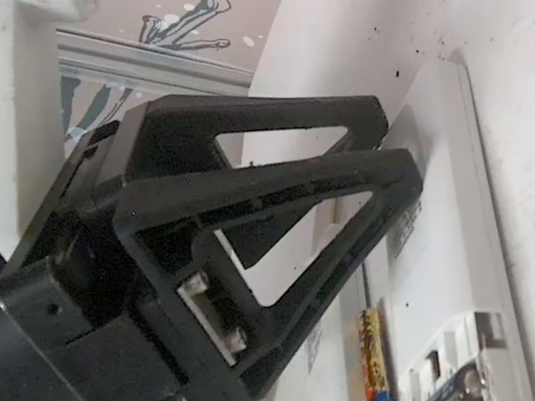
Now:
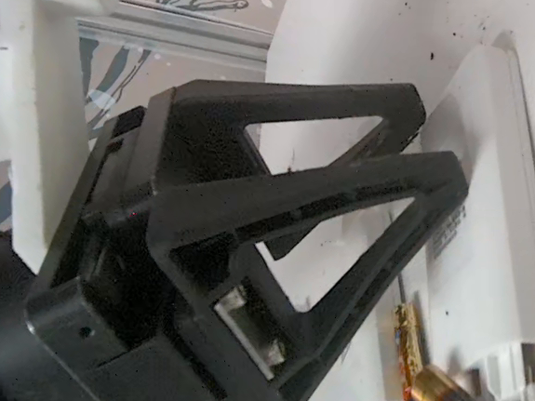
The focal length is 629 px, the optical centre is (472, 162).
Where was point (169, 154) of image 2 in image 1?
[140, 154]
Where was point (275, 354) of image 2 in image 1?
[238, 341]
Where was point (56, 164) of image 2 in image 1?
[32, 162]
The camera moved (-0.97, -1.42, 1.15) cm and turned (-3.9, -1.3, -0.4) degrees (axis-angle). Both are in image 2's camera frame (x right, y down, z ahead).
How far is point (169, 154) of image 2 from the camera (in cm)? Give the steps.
Same point in image 1: (140, 154)
Lens distortion: small
Corrected for the turn = (140, 154) rotated by (3.9, 1.3, 0.4) degrees = (157, 109)
Shift in y = 109 - 154 = -45 px
Pixels from centre = 109 - 162 = -53 px
Depth = (focal length * move down - pixels from centre * move ahead) / shift = (629 * (-1.42) - (-53) * 1.15) / (-45) = (-893.18 - (-60.95)) / (-45) = -832.23 / (-45) = 18.5 cm
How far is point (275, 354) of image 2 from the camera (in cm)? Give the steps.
Same point in image 1: (238, 341)
Lens distortion: small, but non-square pixels can throw off triangulation
Estimated depth ~ 16.8 cm
